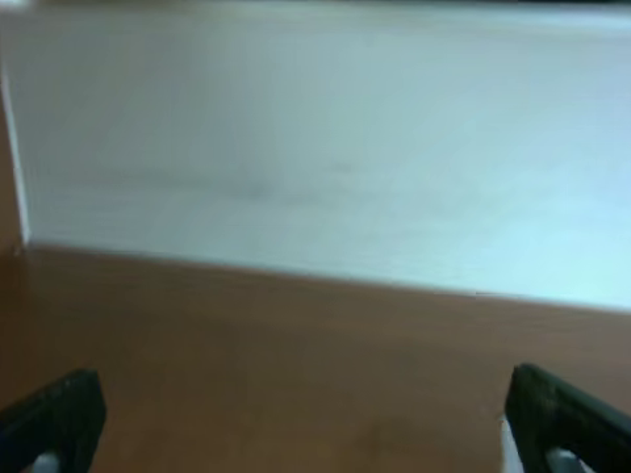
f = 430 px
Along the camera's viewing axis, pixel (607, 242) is 23 inches out.
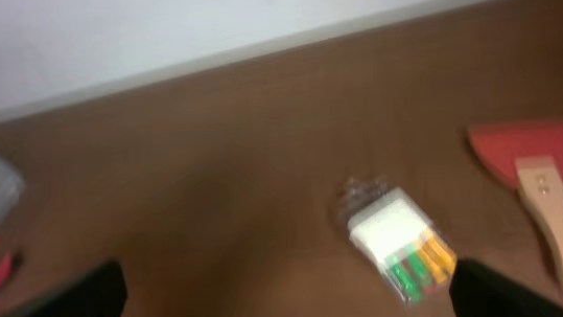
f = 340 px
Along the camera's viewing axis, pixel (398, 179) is 15 inches out.
